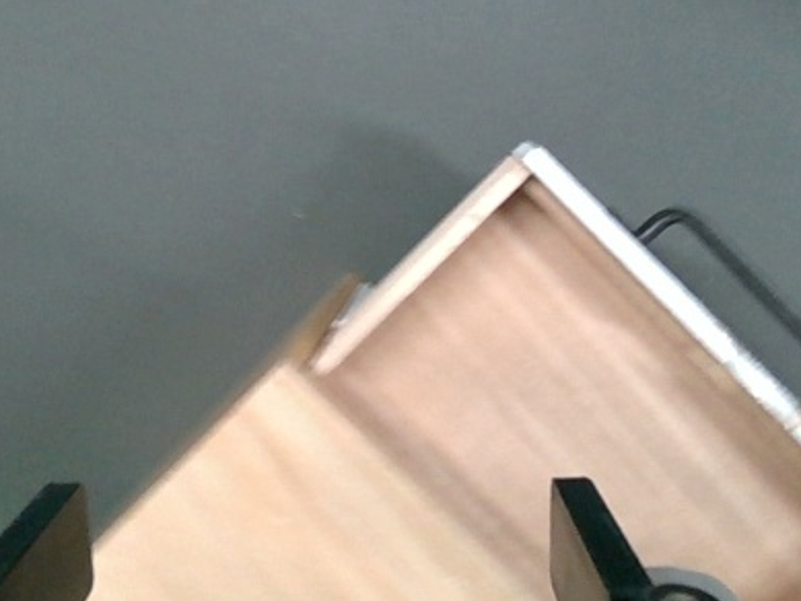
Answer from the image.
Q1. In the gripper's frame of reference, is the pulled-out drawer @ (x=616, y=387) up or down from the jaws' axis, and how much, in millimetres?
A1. Down by 54 mm

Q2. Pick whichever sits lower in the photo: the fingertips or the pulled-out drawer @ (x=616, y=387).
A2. The fingertips

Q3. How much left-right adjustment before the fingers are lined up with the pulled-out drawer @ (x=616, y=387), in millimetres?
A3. Right by 150 mm

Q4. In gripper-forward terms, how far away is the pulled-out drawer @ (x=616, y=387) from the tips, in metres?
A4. Approximately 0.291 m

